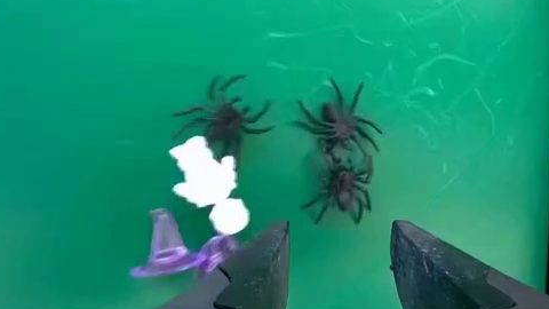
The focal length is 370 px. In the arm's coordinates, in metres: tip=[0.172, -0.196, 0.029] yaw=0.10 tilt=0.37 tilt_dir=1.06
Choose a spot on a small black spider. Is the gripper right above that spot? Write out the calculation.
Small black spider: at (343, 192)
Where the gripper would land: (320, 220)
Error right in the picture ≈ 0.009 m
Error up in the picture ≈ 0.011 m
Picture right, in the arm's axes = (cos(yaw), sin(yaw)) = (cos(0.10), sin(0.10)) = (0.995, 0.100)
Picture up, in the arm's axes = (-sin(yaw), cos(yaw)) = (-0.100, 0.995)
Move = error right × picture right + error up × picture up = 0.009 × (0.995, 0.100) + 0.011 × (-0.100, 0.995) = (0.008, 0.012) m
Target = tip + move = (0.172, -0.196) + (0.008, 0.012) = (0.180, -0.184) m
Length of the move = √(0.008² + 0.012²) = 0.014 m
Lined up (within 0.02 m)? 0.014 < 0.02, so yes
